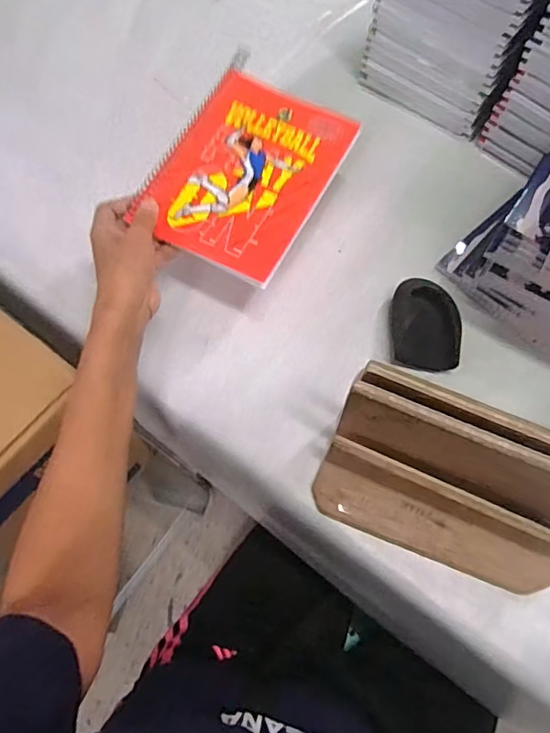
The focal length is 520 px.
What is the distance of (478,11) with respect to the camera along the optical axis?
473mm

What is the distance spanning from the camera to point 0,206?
550 millimetres

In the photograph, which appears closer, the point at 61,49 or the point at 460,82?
the point at 460,82

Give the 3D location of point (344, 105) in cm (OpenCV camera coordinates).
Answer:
(8.4, -31.4, 61.0)

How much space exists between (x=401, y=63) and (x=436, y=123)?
0.077 meters

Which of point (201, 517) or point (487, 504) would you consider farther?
point (201, 517)

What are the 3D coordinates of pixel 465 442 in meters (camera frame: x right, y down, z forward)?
(0.128, 0.050, 0.348)

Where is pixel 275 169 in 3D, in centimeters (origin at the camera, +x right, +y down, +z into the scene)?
(0.1, -18.7, 48.6)

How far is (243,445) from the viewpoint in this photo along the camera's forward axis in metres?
0.463

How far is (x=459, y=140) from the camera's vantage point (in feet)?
1.944

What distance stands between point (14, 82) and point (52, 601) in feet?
1.839

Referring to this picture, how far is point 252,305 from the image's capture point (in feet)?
1.680

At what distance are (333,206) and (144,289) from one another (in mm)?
242

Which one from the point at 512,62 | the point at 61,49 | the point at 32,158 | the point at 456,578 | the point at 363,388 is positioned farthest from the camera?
the point at 61,49

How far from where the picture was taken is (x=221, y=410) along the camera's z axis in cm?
47.6

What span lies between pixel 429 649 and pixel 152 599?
752 mm

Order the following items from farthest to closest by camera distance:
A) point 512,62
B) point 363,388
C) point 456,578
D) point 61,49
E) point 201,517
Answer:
1. point 201,517
2. point 61,49
3. point 512,62
4. point 456,578
5. point 363,388

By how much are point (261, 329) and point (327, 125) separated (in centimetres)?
20.9

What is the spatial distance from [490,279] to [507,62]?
22.0 centimetres

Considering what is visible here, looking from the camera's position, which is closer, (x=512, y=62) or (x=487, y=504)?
(x=487, y=504)

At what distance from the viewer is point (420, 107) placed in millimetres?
597

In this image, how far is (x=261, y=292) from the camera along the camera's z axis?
515mm

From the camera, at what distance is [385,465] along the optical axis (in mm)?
401
